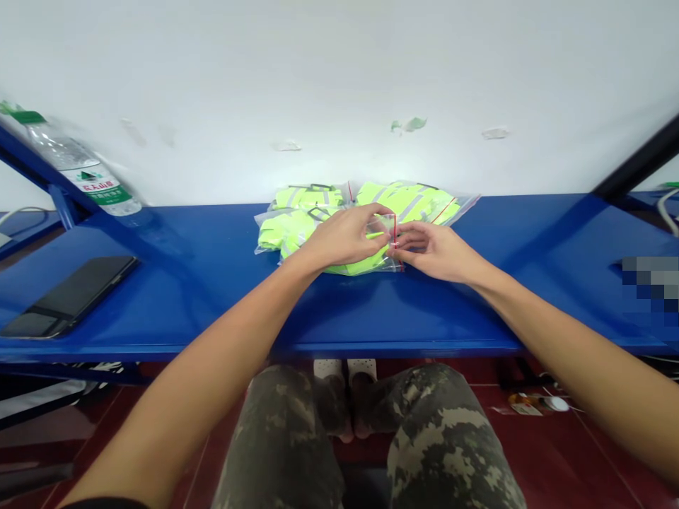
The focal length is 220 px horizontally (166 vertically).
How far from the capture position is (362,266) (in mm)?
305

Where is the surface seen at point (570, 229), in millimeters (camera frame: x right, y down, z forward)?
(563, -82, 553)

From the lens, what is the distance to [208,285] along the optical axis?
598mm

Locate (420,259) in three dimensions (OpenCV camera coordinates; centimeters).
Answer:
(9.4, 0.8, 26.0)

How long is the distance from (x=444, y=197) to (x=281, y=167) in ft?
1.03

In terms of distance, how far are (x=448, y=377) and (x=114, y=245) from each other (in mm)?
875

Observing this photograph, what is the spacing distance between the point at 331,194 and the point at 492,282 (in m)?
0.34

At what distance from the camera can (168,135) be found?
0.38m

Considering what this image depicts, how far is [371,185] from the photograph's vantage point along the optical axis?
16.81 inches

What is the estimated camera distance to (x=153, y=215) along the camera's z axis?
1.755ft

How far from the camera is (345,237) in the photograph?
0.766 ft

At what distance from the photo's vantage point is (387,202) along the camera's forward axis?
1.247 ft

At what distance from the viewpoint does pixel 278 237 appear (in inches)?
13.26

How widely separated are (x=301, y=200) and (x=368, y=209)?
21.7cm

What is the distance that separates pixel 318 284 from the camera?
0.37 m

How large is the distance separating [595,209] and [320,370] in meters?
1.02

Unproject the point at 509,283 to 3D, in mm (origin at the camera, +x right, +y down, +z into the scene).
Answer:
(169, 38, 224)
